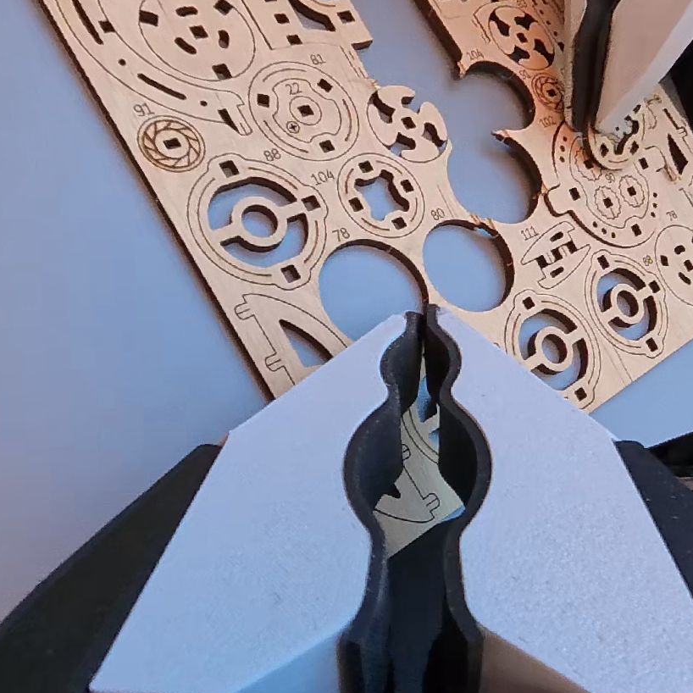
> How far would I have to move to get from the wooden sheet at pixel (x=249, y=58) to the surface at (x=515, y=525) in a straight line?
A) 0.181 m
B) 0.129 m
B
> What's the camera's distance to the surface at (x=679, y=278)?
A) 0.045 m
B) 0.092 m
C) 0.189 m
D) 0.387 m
C
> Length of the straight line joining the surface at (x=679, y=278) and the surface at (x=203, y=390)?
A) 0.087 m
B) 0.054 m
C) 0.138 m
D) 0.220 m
C
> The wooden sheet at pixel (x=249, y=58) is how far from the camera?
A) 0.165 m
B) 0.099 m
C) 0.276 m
A
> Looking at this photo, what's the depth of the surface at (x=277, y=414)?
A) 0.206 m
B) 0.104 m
B
